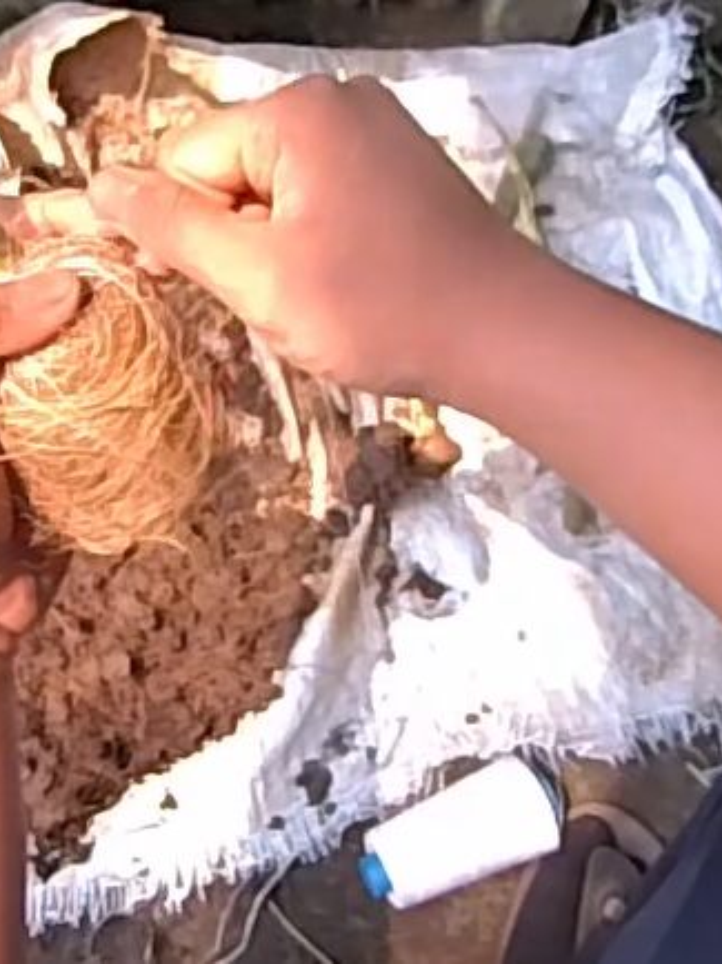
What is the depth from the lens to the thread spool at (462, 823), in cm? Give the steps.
Edge pixels: (359, 869), (558, 793)
Physical span parallel to the image plane ≈ 12.5 cm
Span in the image = √((558 - 359)² + (869 - 793)²) = 213 px
Focal length ≈ 1270 px
Depth = focal length × physical span / span in the image = 1270 × 12.5 / 213 = 74.5 cm
